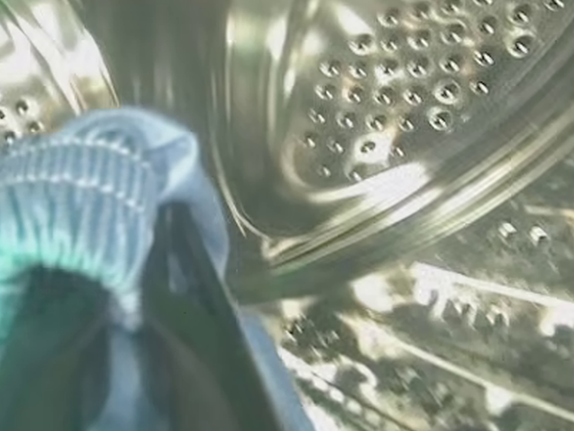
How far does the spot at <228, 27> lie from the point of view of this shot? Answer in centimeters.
35.9
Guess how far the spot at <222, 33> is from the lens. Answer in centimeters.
36.0
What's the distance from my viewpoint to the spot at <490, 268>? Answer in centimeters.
37.9
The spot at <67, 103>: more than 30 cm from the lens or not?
Yes.
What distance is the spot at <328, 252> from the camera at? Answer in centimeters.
41.4
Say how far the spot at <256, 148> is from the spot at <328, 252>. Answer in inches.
2.8
